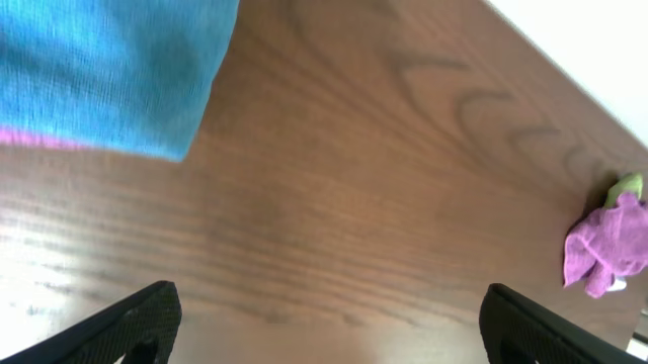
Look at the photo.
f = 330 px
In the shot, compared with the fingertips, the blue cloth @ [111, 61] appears higher.
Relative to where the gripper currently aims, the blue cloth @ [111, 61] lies 0.087 metres left and 0.058 metres up.
